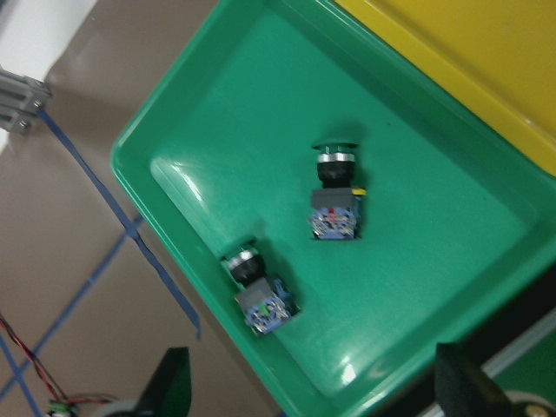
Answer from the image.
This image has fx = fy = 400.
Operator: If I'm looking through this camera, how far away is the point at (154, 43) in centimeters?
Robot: Looks like 42.2 cm.
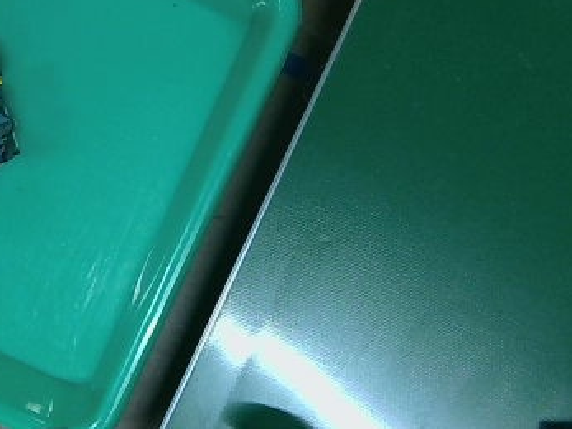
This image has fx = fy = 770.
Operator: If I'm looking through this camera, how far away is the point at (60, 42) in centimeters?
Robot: Looks like 34.6 cm.
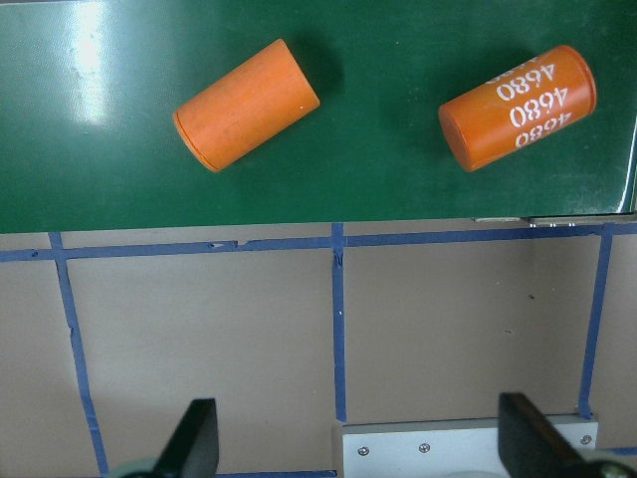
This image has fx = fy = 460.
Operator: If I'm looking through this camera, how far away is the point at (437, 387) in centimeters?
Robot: Looks like 44.5 cm.
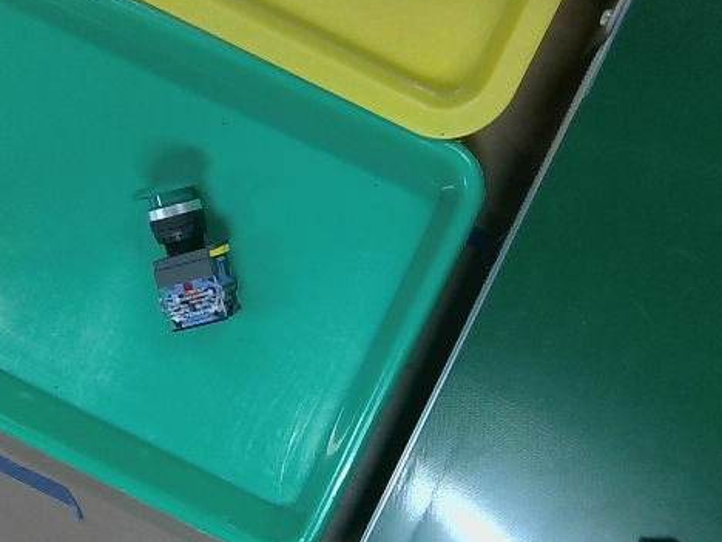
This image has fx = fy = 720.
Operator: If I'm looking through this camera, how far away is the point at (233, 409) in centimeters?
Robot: Looks like 41.2 cm.
